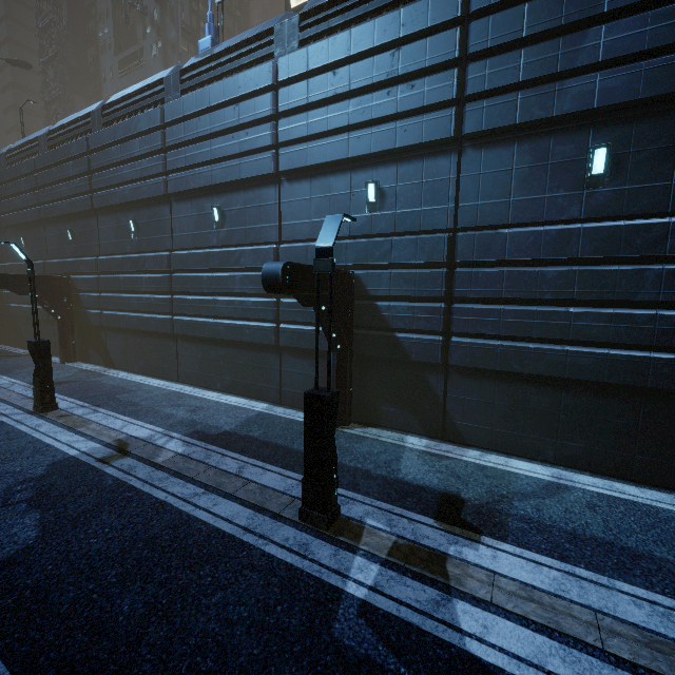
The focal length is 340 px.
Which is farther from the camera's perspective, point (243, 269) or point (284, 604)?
point (243, 269)

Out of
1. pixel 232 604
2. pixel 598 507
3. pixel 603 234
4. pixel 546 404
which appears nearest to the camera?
pixel 232 604

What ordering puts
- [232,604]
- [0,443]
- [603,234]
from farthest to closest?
[0,443]
[603,234]
[232,604]

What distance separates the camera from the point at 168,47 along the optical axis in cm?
3353

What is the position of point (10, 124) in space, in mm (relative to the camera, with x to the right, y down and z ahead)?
(-50153, -32547, 51688)

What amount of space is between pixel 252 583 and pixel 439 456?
5678 mm

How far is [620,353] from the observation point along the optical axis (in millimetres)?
7551

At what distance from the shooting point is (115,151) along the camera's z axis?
15.9 metres

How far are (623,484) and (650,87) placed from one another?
855cm

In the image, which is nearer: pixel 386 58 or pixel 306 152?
pixel 386 58

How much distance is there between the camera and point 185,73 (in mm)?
13992

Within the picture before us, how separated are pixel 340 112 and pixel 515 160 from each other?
530cm

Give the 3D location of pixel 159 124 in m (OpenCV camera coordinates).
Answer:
(-7.49, -8.95, 14.22)

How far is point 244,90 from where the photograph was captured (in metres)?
11.9

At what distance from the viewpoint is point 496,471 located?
8242 millimetres

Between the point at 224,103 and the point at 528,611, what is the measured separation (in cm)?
1613

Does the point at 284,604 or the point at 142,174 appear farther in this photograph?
the point at 142,174

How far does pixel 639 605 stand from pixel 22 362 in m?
26.9

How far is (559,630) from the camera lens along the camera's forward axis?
4324 millimetres

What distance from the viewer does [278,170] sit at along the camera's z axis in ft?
37.8

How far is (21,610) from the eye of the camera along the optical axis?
14.7 ft

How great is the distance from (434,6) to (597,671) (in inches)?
521

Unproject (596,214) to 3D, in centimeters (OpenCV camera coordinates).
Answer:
(589, -279, 768)
